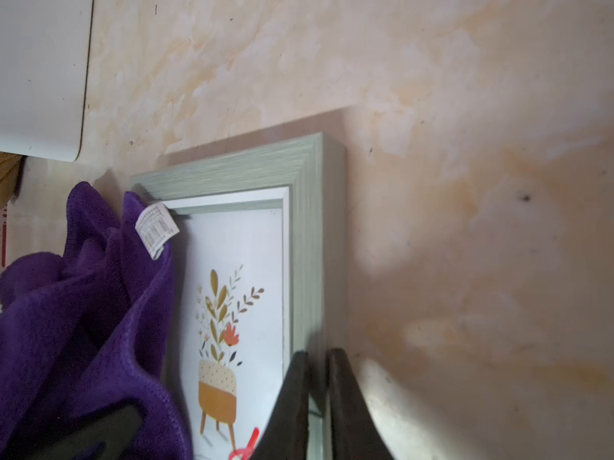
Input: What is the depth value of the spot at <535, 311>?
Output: 7.4 centimeters
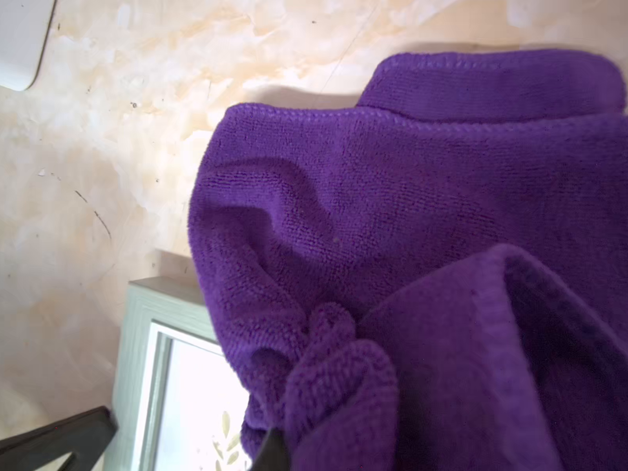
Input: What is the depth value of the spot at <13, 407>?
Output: 20.6 centimeters
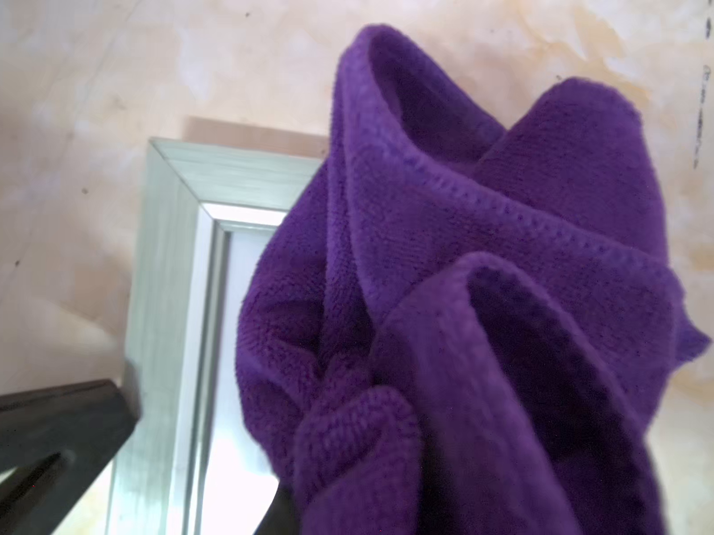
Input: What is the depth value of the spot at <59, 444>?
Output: 7.4 centimeters
